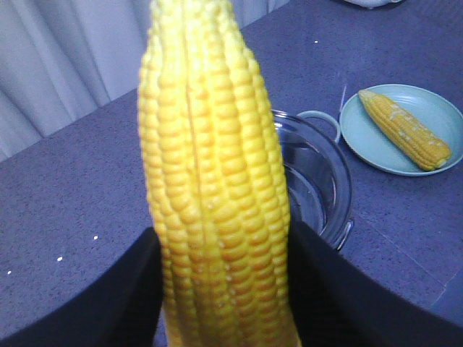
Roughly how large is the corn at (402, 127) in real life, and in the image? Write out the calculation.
Real size ≈ 18.3 cm
Edge pixels: (361, 90), (443, 164)
Size in pixels = sqrt((443 - 361)^2 + (164 - 90)^2) = 110 px
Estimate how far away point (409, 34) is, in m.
0.74
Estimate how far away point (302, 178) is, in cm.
50.6
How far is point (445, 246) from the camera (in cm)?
46.3
